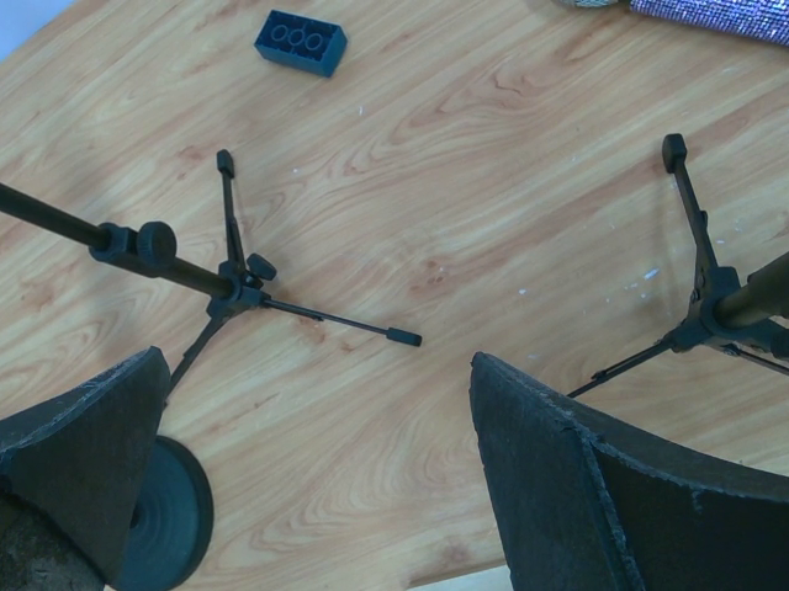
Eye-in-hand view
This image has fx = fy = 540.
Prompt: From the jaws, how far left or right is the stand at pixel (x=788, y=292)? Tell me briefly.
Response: My estimate is 13.8 centimeters to the right.

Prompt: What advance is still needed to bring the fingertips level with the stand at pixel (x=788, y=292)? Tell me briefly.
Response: The stand at pixel (x=788, y=292): 1.8 centimeters.

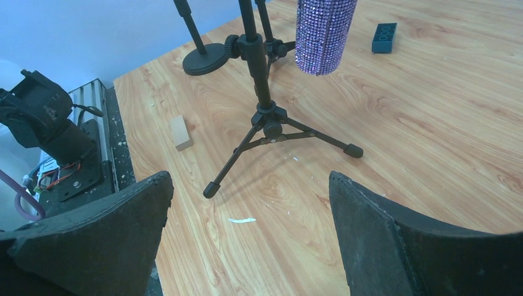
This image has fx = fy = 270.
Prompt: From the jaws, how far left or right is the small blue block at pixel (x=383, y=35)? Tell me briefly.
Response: My estimate is 22.0 centimeters to the right.

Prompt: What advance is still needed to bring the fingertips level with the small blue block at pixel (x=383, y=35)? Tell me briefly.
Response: The small blue block at pixel (x=383, y=35): 35.5 centimeters.

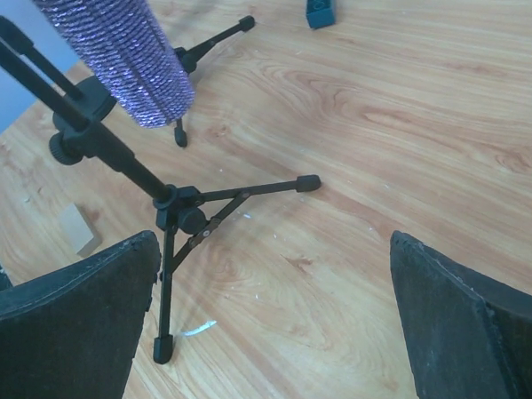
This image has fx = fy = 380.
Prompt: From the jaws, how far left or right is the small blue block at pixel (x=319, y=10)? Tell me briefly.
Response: My estimate is 4.4 centimeters to the right.

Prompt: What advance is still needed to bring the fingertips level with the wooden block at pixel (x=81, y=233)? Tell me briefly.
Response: The wooden block at pixel (x=81, y=233): 14.7 centimeters.

